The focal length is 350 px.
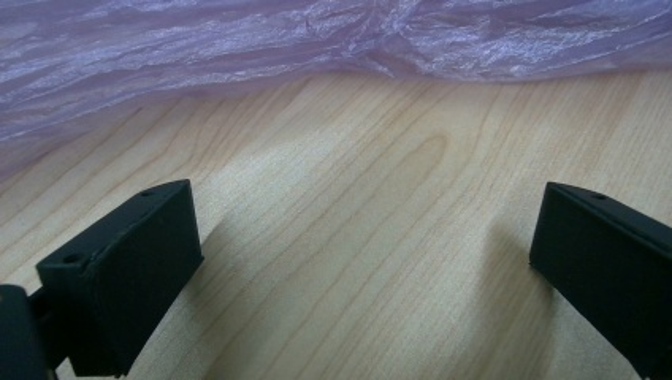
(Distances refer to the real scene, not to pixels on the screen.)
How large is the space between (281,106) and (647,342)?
110 millimetres

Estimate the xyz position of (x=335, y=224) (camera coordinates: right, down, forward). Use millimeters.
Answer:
(0, 10, 102)

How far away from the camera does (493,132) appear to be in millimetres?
116

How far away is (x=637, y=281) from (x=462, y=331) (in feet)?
0.138

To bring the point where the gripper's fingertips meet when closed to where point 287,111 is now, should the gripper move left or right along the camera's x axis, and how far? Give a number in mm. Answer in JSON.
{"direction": "left", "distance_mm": 27}

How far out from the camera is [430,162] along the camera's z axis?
111 millimetres

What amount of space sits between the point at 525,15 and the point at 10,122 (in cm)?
19.4

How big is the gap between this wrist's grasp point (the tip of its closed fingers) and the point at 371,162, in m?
0.011

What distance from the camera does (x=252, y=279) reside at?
96 millimetres

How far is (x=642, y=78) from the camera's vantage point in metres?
0.126

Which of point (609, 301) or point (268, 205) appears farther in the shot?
point (268, 205)

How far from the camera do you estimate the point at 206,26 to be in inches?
5.32

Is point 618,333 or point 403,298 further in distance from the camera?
point 403,298

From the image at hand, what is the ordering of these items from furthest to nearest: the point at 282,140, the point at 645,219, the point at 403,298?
the point at 282,140
the point at 403,298
the point at 645,219

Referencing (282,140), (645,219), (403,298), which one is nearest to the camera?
(645,219)

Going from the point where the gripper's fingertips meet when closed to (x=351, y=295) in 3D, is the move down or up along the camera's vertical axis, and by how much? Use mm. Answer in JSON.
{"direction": "down", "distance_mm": 27}

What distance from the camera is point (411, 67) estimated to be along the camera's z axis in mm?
127

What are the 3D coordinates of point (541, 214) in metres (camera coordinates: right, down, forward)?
(0.049, 0.006, 0.081)

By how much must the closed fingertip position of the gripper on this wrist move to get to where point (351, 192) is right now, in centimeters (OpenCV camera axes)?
(-0.5, -0.1, -0.5)

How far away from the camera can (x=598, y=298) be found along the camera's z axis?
0.069 meters

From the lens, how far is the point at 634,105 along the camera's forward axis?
12.1 centimetres

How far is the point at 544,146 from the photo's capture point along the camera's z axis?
0.373ft

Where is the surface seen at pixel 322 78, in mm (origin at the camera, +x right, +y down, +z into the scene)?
(-5, -41, 125)

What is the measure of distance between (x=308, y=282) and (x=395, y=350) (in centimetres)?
2.9

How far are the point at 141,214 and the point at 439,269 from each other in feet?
0.249

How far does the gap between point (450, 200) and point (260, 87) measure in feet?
0.249

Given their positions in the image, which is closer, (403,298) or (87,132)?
(403,298)
